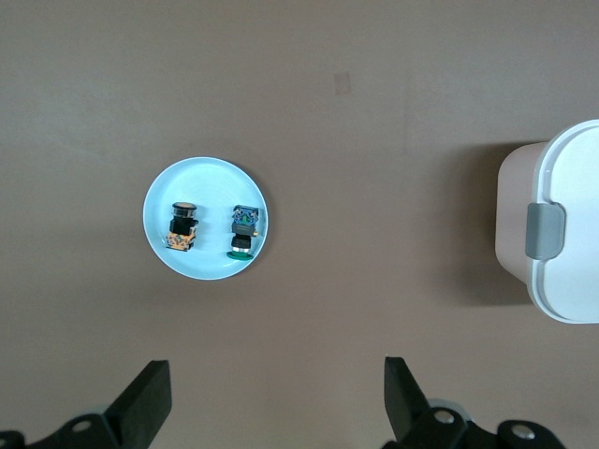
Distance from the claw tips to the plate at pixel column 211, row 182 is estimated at 417 mm.
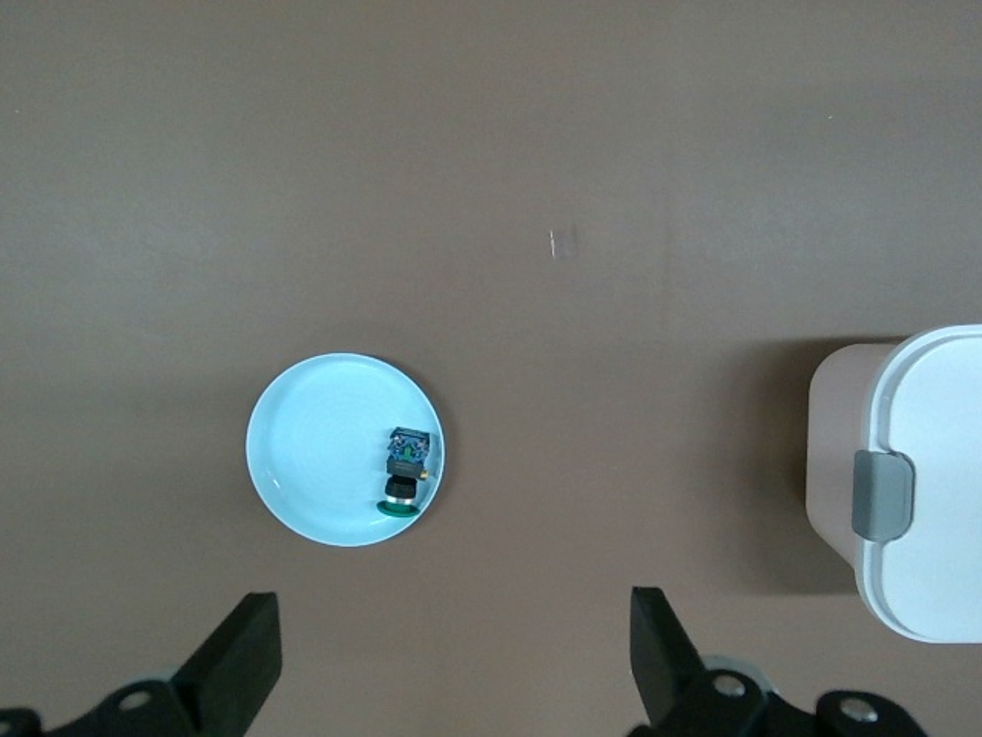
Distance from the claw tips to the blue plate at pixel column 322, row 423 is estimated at 428 mm.
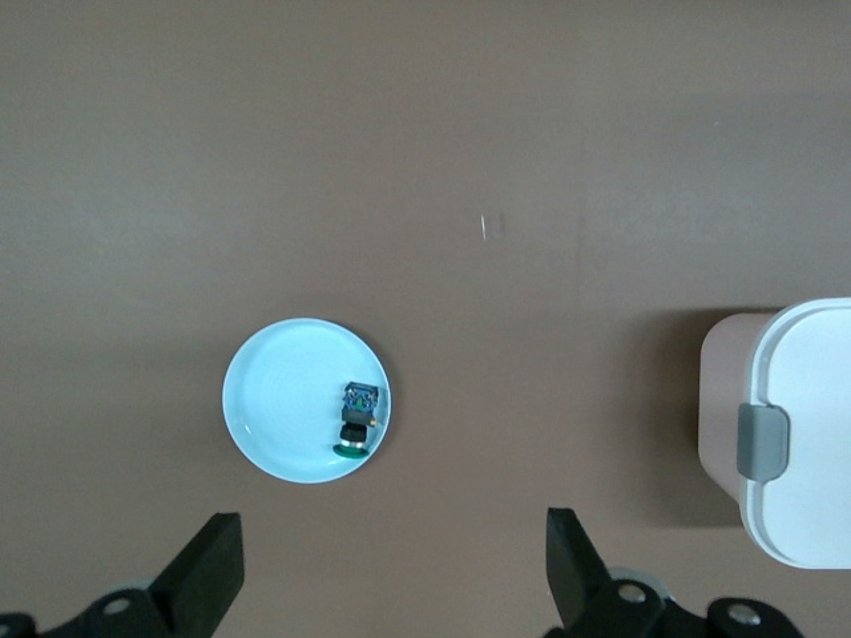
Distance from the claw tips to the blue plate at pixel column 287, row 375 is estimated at 438 mm.
